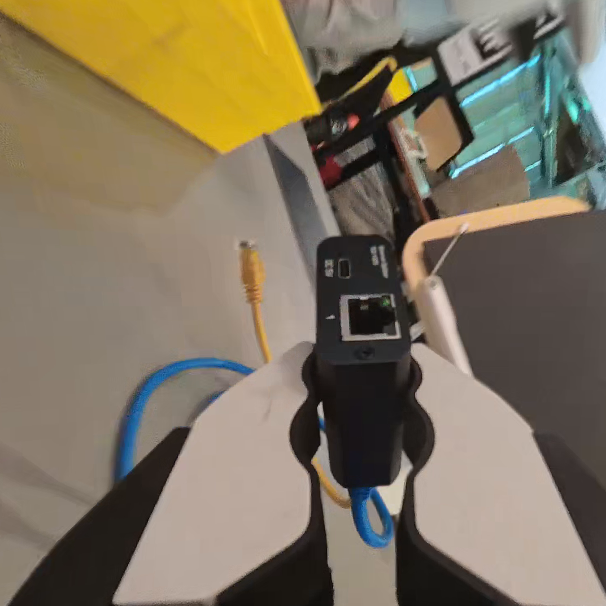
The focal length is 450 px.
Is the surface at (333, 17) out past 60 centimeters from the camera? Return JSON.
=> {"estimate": true}
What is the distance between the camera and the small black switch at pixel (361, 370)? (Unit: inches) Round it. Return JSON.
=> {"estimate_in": 4}
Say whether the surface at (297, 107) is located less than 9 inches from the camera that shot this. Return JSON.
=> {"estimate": false}
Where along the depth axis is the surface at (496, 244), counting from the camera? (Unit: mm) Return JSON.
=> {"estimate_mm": 468}
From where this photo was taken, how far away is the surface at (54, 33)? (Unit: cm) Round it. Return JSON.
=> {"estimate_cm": 33}
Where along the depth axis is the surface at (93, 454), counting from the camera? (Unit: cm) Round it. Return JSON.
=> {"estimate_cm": 21}
